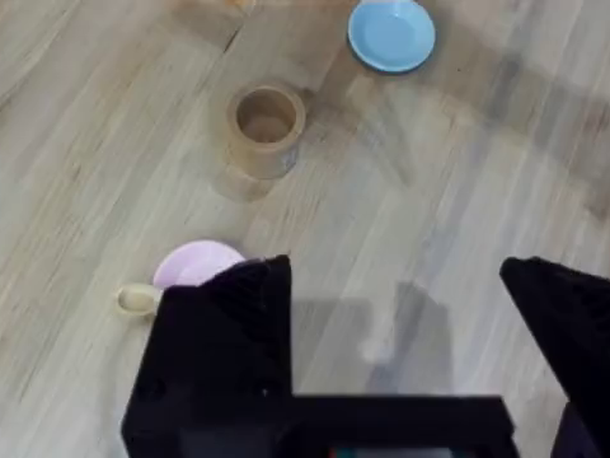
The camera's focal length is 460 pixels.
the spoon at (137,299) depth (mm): 340
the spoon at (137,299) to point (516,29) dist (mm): 417
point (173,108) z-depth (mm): 395
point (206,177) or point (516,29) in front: point (206,177)
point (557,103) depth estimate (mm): 430
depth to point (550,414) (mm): 366
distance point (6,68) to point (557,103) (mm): 488
